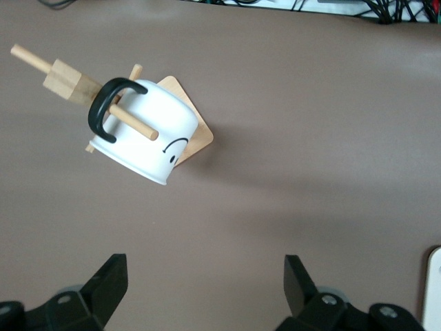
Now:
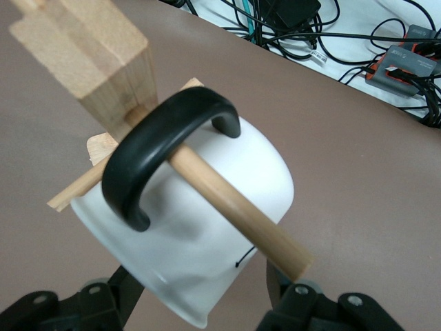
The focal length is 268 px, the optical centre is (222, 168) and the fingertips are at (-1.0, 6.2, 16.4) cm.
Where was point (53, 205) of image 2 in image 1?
[88, 149]
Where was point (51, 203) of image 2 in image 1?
[87, 149]
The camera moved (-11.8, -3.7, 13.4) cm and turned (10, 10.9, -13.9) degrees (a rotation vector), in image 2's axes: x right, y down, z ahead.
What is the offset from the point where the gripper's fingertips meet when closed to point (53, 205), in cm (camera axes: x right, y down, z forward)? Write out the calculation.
In image 1: (88, 149)
Lens distortion: small
Without the rotation = (88, 149) rotated by (-10, -10.9, 13.9) degrees = (23, 154)
Shift in y = 154 - 205 = -51 px
Pixels from centre = 154 - 168 = -14 px
Depth = (focal length * move down - pixels from centre * move ahead) / shift = (268 * (-3.7) - (-14) * 13.4) / (-51) = (-991.6 - (-187.6)) / (-51) = -804 / (-51) = 15.8 cm
Right of the camera = (x - centre x) * depth / focal length = (53 - 222) * 15.8 / 268 = -10.0 cm
Down from the camera = (y - centre y) * depth / focal length = (205 - 168) * 15.8 / 268 = 2.2 cm
From the fingertips = (right, down, depth) - fingertips = (-10.0, 2.2, 15.8) - (-1.0, 6.2, 16.4) = (-9.0, -4.0, -0.6) cm
Would closing now pinch that exact spot? no
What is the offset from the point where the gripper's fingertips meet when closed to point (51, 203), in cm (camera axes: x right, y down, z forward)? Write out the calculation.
In image 1: (87, 149)
Lens distortion: small
Without the rotation = (87, 149) rotated by (-10, -10.9, 13.9) degrees = (21, 154)
Shift in y = 154 - 203 = -49 px
Pixels from centre = 154 - 168 = -14 px
Depth = (focal length * move down - pixels from centre * move ahead) / shift = (268 * (-3.7) - (-14) * 13.4) / (-49) = (-991.6 - (-187.6)) / (-49) = -804 / (-49) = 16.4 cm
Right of the camera = (x - centre x) * depth / focal length = (51 - 222) * 16.4 / 268 = -10.5 cm
Down from the camera = (y - centre y) * depth / focal length = (203 - 168) * 16.4 / 268 = 2.1 cm
From the fingertips = (right, down, depth) - fingertips = (-10.5, 2.1, 16.4) - (-1.0, 6.2, 16.4) = (-9.5, -4.1, 0.0) cm
Would closing now pinch that exact spot? no
